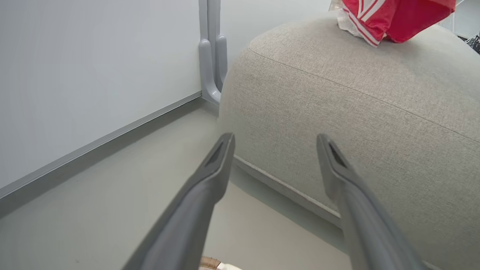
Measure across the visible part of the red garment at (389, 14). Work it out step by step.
Actual size ≈ 15.3 cm
Edge pixels: (348, 14), (449, 14)
Apparent size = 449 - 348 = 101 px
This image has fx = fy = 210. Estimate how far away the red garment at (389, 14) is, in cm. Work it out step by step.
Distance = focal length × actual size / apparent size = 210 × 15.3 / 101 = 31.8 cm
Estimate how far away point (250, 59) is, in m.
0.341
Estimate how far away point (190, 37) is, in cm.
53.6
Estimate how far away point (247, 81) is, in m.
0.341
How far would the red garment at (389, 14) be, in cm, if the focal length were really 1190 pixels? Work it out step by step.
Distance = focal length × actual size / apparent size = 1190 × 15.3 / 101 = 180.3 cm
